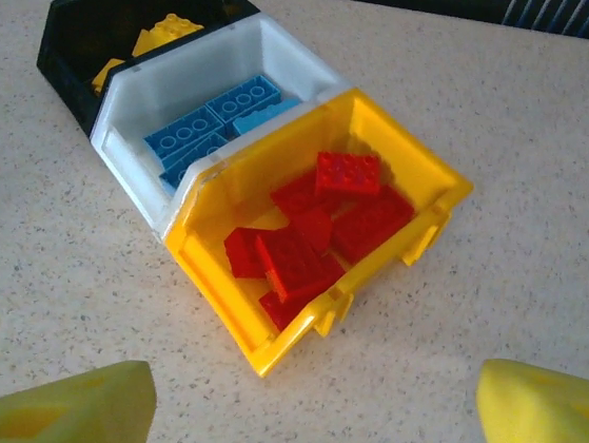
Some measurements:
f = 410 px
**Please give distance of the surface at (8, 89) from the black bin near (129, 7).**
Around 149mm, point to point.

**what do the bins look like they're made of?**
They look like they're made of hard plastic.

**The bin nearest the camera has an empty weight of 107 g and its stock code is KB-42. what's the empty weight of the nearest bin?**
The nearest bin weighs 107 g empty.

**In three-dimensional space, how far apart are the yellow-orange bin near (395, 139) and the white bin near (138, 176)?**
Around 194mm.

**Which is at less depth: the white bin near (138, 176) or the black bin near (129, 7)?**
Looks like the white bin.

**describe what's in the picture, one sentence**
Three open bins in black, white and yellow sit in a row on a speckled surface, holding yellow, blue and red toy bricks respectively, with two yellow gripper fingertips at the bottom edge.

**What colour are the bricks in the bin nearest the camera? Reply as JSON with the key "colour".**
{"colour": "red"}

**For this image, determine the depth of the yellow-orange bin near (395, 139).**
Looks like 299mm.

